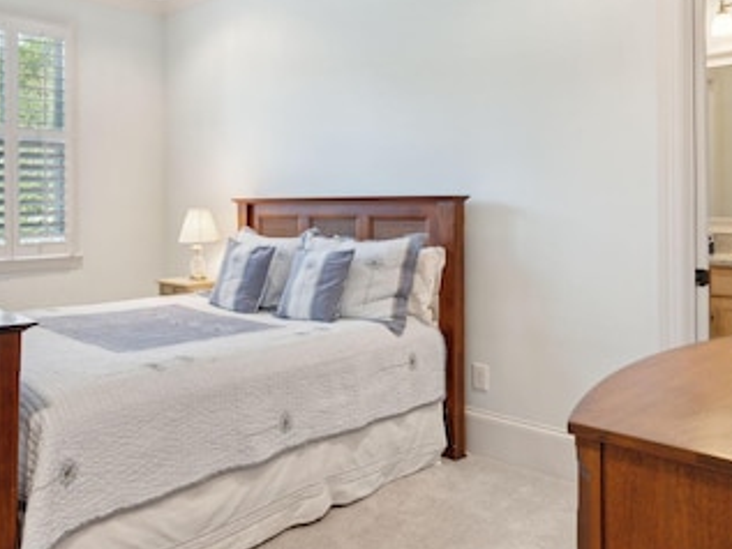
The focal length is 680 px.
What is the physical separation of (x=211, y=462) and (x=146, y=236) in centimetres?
320

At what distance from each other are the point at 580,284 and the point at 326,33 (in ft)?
6.81

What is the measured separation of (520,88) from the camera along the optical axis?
3350mm

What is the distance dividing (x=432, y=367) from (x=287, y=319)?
0.72 meters

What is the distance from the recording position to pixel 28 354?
230 cm

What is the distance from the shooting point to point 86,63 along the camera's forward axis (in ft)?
15.0

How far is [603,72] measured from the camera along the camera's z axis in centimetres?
311

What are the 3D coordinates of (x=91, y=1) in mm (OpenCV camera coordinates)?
(-1997, -1995, 4556)

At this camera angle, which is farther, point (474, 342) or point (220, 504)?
point (474, 342)

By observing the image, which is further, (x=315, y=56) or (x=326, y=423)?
(x=315, y=56)

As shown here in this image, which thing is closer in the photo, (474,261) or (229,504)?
(229,504)

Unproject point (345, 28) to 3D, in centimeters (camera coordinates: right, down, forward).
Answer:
(-13, -146, 396)

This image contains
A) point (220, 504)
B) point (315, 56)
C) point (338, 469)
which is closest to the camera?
point (220, 504)

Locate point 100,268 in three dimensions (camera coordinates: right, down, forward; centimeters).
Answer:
(-197, -4, 479)

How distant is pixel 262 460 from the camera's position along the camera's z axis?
2465mm

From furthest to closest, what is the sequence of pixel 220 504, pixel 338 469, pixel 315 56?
pixel 315 56, pixel 338 469, pixel 220 504

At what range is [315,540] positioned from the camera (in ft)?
8.49

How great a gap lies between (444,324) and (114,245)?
269cm

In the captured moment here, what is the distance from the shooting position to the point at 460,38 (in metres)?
3.52

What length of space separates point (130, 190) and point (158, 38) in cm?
126

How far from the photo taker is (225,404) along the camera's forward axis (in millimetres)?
2337

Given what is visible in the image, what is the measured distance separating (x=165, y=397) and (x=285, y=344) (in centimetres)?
65

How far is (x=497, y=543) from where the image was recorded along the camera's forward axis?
8.81 ft
